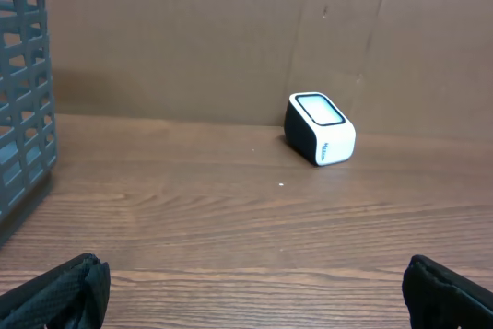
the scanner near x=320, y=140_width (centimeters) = 14.2
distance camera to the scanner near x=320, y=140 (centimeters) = 48.4
